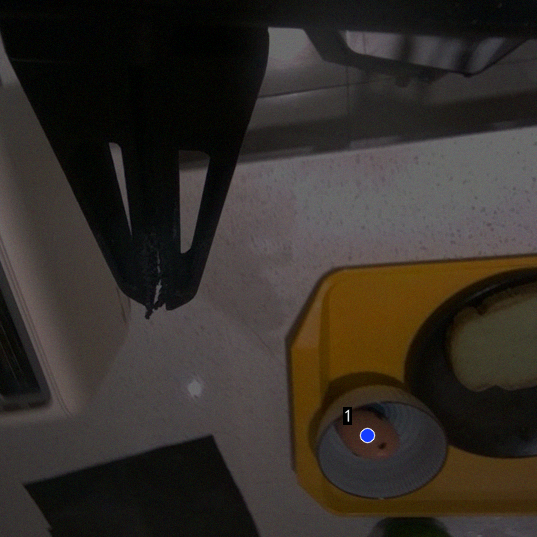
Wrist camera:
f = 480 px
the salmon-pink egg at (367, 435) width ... 5.3 centimetres.
